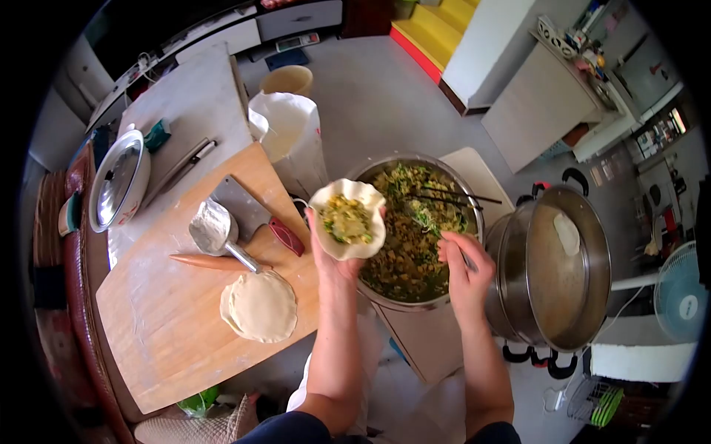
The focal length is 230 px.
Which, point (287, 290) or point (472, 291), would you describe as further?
point (287, 290)

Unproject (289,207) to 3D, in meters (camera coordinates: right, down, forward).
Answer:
(-0.180, -0.057, 0.497)

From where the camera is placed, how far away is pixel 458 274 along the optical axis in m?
0.281

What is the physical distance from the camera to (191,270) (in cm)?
43.8

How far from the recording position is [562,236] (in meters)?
0.389

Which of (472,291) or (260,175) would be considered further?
(260,175)

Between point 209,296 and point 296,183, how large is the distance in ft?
1.449

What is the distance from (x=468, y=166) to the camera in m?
0.618

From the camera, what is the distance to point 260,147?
53.5cm

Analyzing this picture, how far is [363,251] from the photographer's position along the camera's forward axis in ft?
1.158

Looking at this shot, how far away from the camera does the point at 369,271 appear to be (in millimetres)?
480

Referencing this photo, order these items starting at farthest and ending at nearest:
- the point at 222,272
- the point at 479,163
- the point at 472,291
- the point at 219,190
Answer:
the point at 479,163 → the point at 219,190 → the point at 222,272 → the point at 472,291

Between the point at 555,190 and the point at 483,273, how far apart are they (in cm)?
28.8

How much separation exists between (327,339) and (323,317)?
36 millimetres

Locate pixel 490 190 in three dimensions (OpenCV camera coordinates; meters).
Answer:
(0.368, -0.124, 0.605)

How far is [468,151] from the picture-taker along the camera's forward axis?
2.076ft

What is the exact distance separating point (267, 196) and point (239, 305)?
259 millimetres

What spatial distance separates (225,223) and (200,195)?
139 millimetres

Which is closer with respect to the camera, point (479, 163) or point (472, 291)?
point (472, 291)

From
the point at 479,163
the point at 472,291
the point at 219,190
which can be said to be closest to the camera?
the point at 472,291

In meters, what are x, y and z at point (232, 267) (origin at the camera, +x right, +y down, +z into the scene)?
(-0.304, 0.079, 0.442)

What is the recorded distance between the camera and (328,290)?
33.6 cm

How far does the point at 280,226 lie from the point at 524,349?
2.160ft
